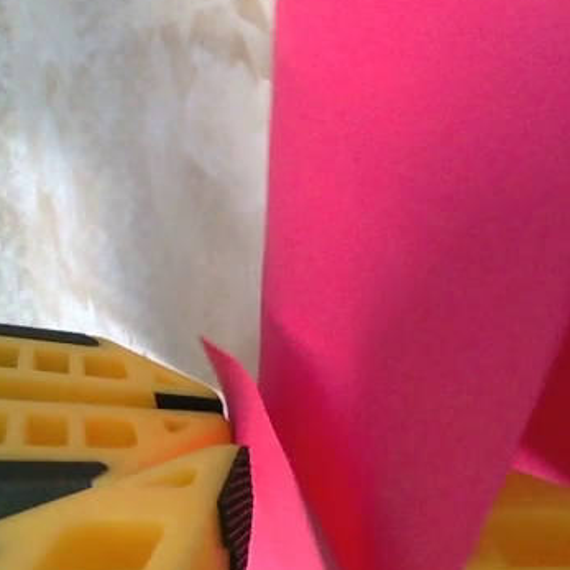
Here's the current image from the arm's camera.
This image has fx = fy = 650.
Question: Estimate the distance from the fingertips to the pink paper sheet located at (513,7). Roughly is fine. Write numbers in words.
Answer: Seven centimetres.

